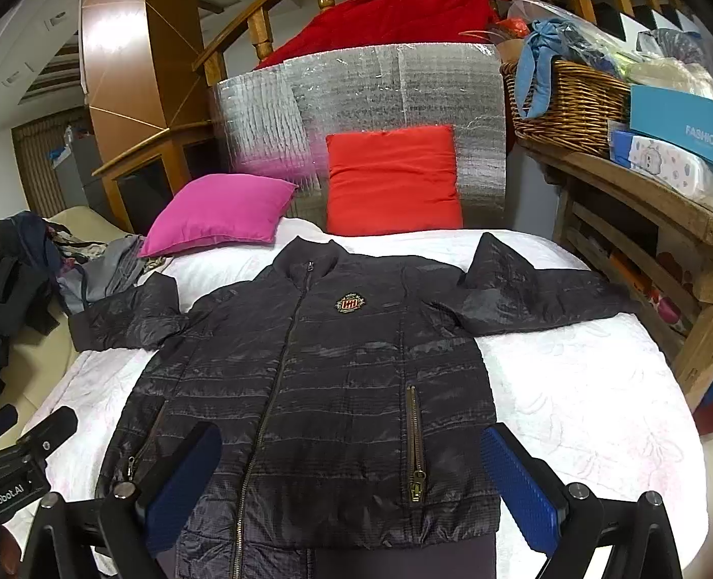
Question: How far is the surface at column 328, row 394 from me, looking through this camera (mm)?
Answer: It's 342 millimeters away.

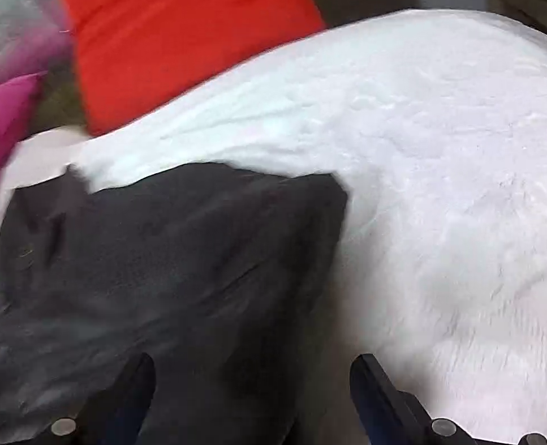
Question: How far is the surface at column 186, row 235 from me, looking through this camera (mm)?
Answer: It's 178 millimeters away.

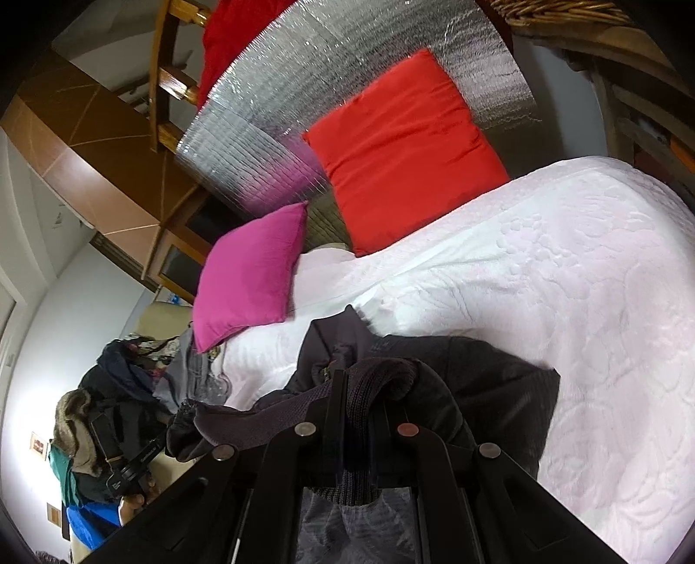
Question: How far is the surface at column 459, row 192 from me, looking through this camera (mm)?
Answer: It's 432 millimeters away.

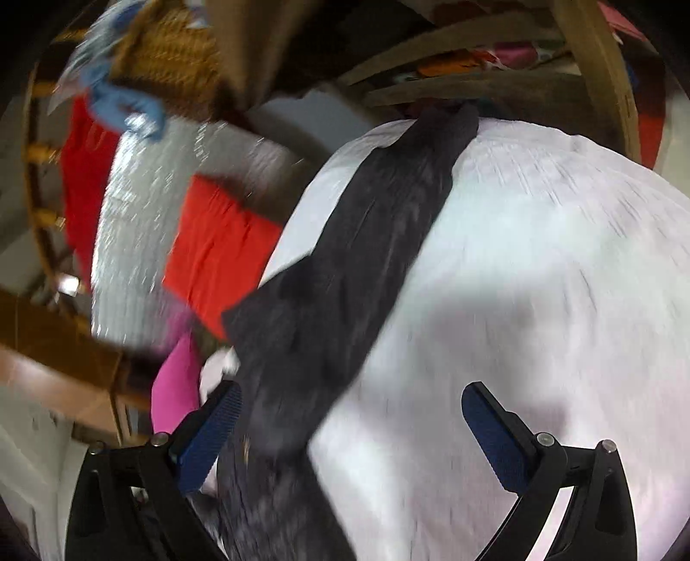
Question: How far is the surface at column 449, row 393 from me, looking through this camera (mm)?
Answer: It's 127 millimeters away.

